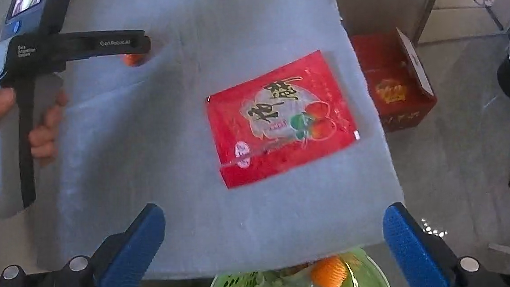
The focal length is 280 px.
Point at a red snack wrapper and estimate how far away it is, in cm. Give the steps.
Pixel: (290, 117)
Endpoints: (216, 147), (341, 94)
Size in the image = √((341 − 216)² + (147 − 94)²) = 136 px
Actual size ≈ 11.6 cm
Depth = focal length × actual size / size in the image = 280 × 11.6 / 136 = 23.9 cm
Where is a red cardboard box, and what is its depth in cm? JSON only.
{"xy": [399, 86], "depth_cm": 78.0}
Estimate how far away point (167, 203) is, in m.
0.23
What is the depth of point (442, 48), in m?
1.01
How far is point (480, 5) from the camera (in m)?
1.06
